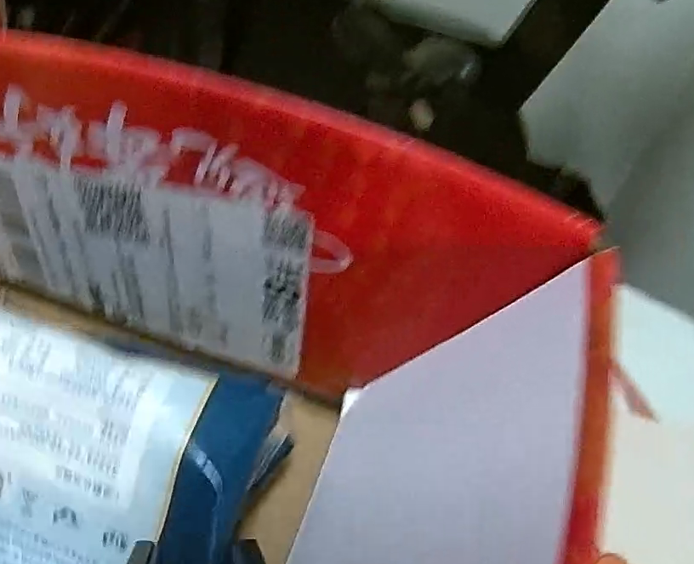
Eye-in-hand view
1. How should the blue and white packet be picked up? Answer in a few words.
Grip it gently, lift straight up
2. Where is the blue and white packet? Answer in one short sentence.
It is inside the red box.
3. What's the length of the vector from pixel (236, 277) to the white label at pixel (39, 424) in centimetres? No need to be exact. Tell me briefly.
They're about 8 cm apart.
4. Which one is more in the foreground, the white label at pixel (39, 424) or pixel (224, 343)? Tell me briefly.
The white label at pixel (39, 424) is closer.
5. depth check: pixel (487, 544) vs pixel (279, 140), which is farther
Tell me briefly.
I'd go with pixel (279, 140).
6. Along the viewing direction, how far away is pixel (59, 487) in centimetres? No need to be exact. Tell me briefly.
It's roughly 16 cm from the lens.
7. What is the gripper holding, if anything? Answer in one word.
Nothing
